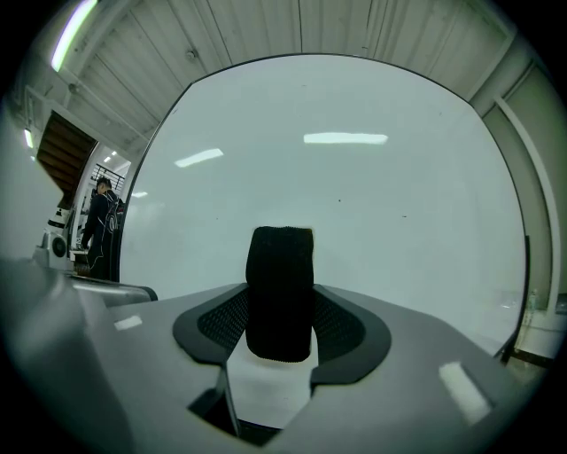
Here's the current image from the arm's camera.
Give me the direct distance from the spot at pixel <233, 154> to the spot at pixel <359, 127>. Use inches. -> Around 7 inches
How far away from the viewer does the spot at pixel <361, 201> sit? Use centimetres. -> Around 13 centimetres
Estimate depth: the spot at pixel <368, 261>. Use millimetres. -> Around 124 millimetres
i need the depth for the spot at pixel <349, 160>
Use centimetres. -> Around 14 centimetres
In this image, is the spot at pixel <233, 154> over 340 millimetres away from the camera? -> No
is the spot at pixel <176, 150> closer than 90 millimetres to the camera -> No
